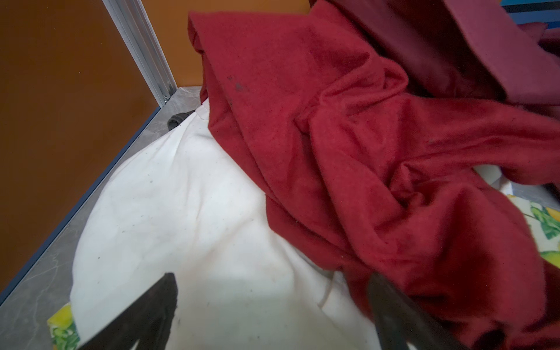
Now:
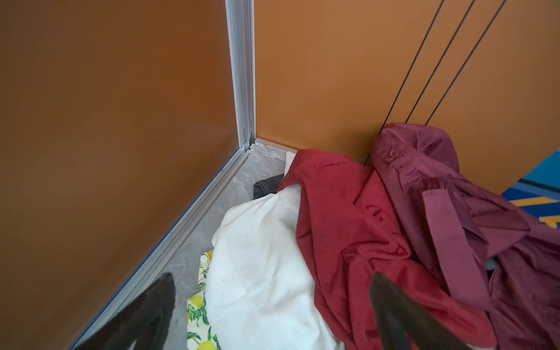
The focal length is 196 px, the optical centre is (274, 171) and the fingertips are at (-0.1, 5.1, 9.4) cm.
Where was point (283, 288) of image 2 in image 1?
[216, 227]
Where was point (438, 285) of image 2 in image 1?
[474, 100]
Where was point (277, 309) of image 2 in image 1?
[205, 265]
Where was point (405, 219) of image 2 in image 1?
[383, 34]
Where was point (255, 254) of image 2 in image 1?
[167, 199]
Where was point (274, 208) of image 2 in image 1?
[188, 127]
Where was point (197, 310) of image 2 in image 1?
[71, 333]
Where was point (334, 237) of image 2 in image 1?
[270, 91]
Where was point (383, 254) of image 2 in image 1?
[365, 95]
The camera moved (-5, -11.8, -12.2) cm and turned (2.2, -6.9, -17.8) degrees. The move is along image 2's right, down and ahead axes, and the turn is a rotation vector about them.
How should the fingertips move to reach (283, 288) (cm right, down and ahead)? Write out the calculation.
In image 1: (216, 227)
Lens distortion: small, but non-square pixels can throw off triangulation
Depth ~ 27.2 cm
Right of the camera ~ 1.3 cm
Down from the camera ~ 15.1 cm
Offset = (right, down, depth) - fingertips = (1.3, 15.1, 27.2) - (-0.1, 5.1, 9.4) = (1.4, 10.0, 17.8) cm
Between the fingers? no
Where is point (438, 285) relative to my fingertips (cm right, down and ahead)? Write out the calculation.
In image 1: (474, 100)
Lens distortion: small, but non-square pixels can throw off triangulation
Depth ~ 22.5 cm
Right of the camera ~ 18.9 cm
Down from the camera ~ 12.3 cm
Offset = (right, down, depth) - fingertips = (18.9, 12.3, 22.5) - (-0.1, 5.1, 9.4) = (19.0, 7.2, 13.1) cm
Between the fingers? no
